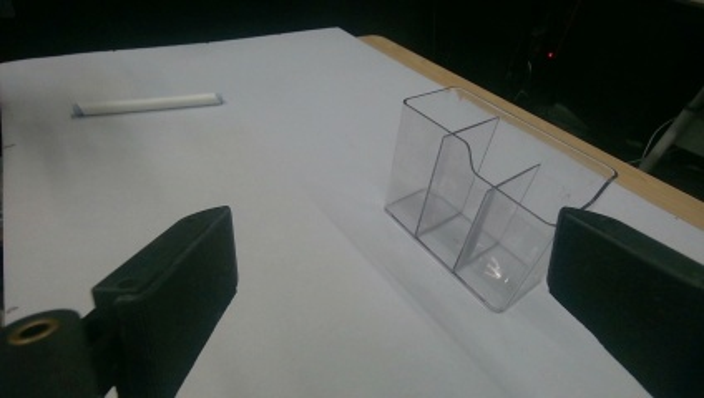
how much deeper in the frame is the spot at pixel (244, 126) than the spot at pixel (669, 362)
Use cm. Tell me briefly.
That's about 33.0cm.
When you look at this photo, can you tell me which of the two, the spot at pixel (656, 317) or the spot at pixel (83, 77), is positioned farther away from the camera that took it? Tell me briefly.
The spot at pixel (83, 77), by depth.
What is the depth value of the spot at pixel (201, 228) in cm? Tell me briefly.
It's roughly 7.5cm from the lens.
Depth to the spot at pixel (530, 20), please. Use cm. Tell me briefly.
That's 186.8cm.
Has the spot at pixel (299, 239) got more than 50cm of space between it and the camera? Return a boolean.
false
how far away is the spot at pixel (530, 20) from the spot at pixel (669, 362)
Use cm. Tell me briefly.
I'd say 222.3cm.
